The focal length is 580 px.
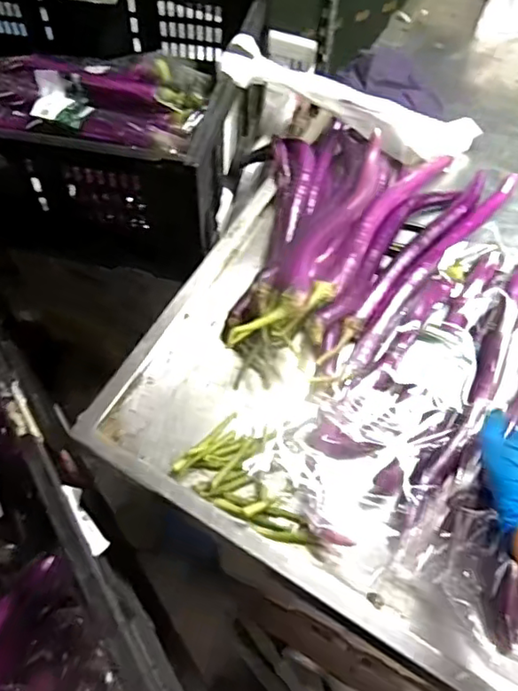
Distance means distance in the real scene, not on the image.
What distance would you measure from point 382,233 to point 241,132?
301 mm

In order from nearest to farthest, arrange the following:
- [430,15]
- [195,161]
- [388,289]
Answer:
[195,161]
[388,289]
[430,15]

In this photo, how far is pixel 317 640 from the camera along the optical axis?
1089mm

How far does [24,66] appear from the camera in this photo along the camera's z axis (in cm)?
90.0

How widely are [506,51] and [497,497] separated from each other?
853 millimetres

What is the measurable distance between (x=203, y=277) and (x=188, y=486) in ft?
0.841

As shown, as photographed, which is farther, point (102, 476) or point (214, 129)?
point (102, 476)

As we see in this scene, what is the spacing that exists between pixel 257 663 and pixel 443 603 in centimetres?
75.3

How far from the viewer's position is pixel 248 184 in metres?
0.900

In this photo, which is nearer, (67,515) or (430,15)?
(67,515)

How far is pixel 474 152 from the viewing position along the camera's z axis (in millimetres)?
855

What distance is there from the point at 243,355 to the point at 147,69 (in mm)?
501

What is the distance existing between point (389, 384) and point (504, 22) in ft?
2.414

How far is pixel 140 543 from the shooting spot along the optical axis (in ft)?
3.330

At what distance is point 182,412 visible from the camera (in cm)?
62.0

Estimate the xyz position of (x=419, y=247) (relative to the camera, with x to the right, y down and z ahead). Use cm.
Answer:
(19.1, -11.8, 70.8)

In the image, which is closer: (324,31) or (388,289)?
(388,289)

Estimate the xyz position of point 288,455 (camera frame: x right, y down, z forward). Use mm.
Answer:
(27, 106, 588)

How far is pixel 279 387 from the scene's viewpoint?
0.644m

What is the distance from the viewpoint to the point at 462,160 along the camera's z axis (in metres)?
0.850

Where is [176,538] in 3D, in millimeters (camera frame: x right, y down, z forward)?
(-142, 325, 1017)

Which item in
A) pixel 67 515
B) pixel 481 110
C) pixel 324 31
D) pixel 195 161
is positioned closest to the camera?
pixel 67 515

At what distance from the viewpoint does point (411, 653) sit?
1.714 feet
